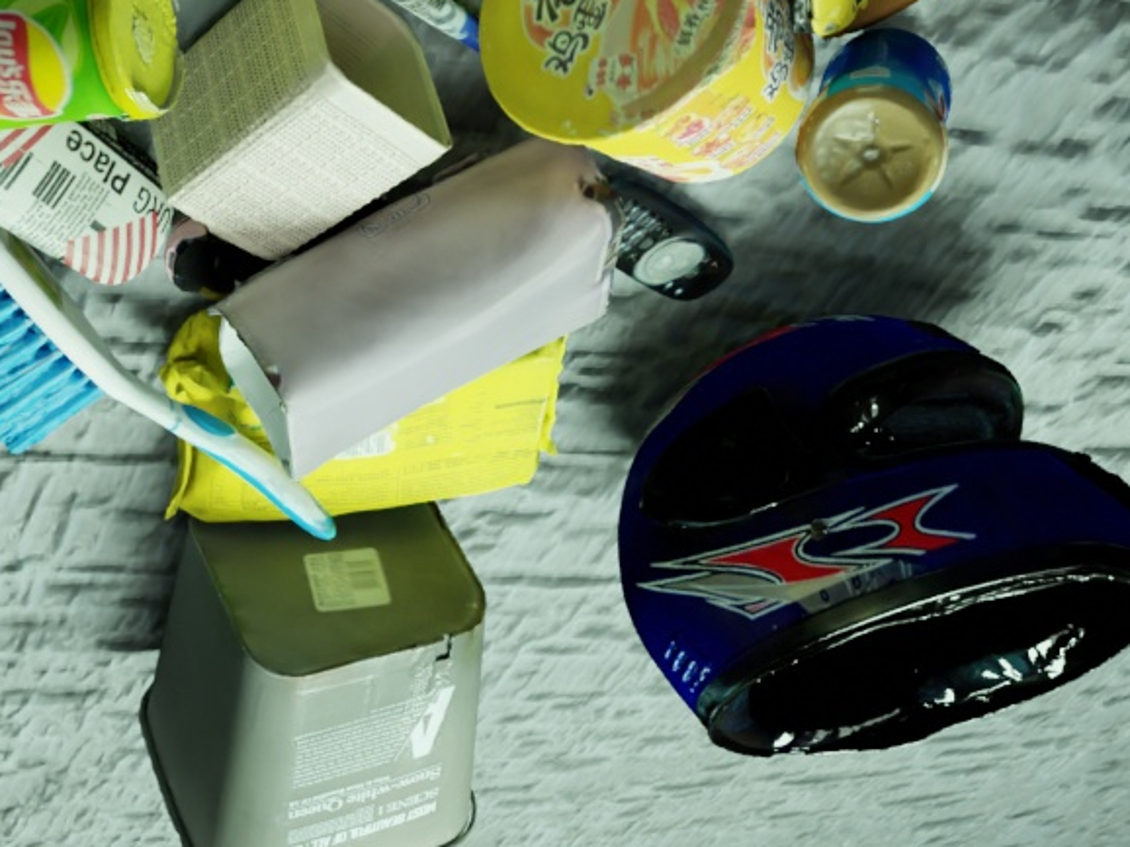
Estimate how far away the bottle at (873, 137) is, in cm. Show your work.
Edges: (876, 28), (876, 223)
True size ≈ 9.5 cm
Size in pixels = 223 − 28 = 195 px
Focal length ≈ 1790 px
Depth = focal length × true size ÷ size in pixels = 1790 × 9.5 ÷ 195 = 87.2 cm
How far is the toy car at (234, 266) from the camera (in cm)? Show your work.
Edges: (174, 227), (385, 204)
True size ≈ 11.0 cm
Size in pixels = √((385 − 174)² + (227 − 204)²) = 212 px
Depth = focal length × true size ÷ size in pixels = 1790 × 11.0 ÷ 212 = 92.9 cm
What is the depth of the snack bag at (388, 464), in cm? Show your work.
Edges: (158, 377), (556, 413)
True size ≈ 23.2 cm
Size in pixels = √((556 − 158)² + (413 − 377)²) = 400 px
Depth = focal length × true size ÷ size in pixels = 1790 × 23.2 ÷ 400 = 103.8 cm
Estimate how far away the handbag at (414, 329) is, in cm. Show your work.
Edges: (235, 387), (604, 190)
True size ≈ 21.1 cm
Size in pixels = √((604 − 235)² + (387 − 190)²) = 418 px
Depth = focal length × true size ÷ size in pixels = 1790 × 21.1 ÷ 418 = 90.4 cm
